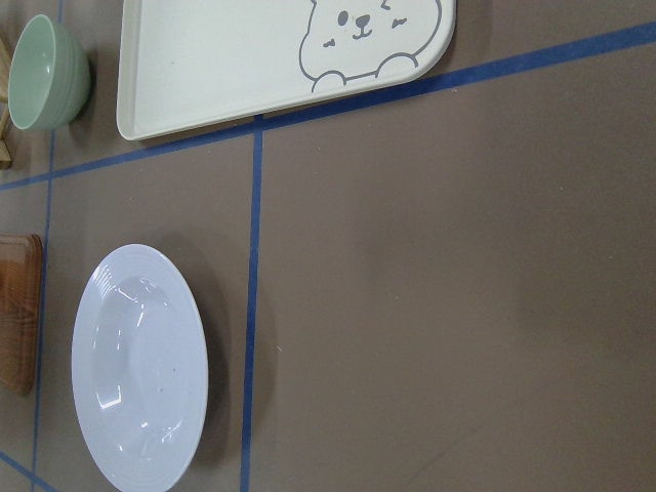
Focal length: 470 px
What's the spatial distance between the point at (300, 221) and the point at (597, 244) in centimeters? Leave out the unit.

19.8

Less than 30 cm between the lens and the point at (300, 221)? True or false?

false

Estimate the distance that separates the point at (158, 81) and the point at (392, 356). Use centimeters. Leave out the unit.

36.5

Say which is more distant from the camera: the point at (597, 244) or the point at (392, 356).

point at (392, 356)

For this photo, is the point at (158, 81) or the point at (442, 198) closer to the camera?

point at (442, 198)

Tell me how far it is between the point at (434, 242) and the point at (314, 29). Use centimeters. Leave out the unit.

19.1

I need to know: is the point at (434, 242) over 21 cm from the camera? True or false?

true

